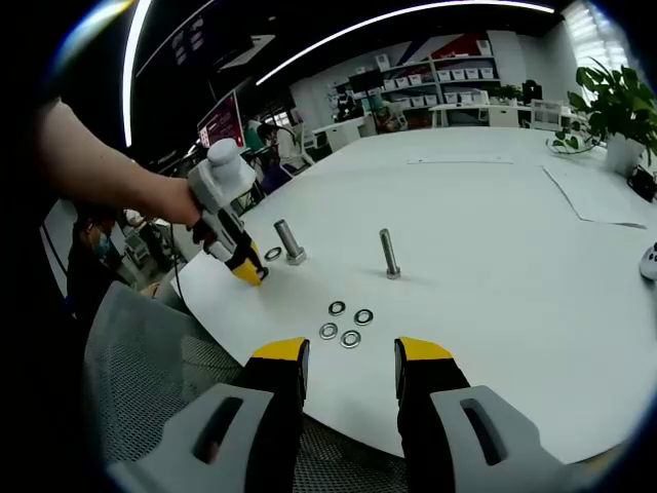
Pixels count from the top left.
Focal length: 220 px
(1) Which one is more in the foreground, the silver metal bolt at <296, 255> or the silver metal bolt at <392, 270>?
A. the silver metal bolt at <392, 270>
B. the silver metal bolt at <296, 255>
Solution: A
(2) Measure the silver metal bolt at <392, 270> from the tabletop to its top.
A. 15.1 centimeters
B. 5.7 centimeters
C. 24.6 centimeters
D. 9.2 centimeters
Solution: B
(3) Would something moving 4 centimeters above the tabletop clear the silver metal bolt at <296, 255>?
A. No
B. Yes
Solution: A
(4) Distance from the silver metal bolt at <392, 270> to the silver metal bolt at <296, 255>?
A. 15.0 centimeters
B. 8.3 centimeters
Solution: A
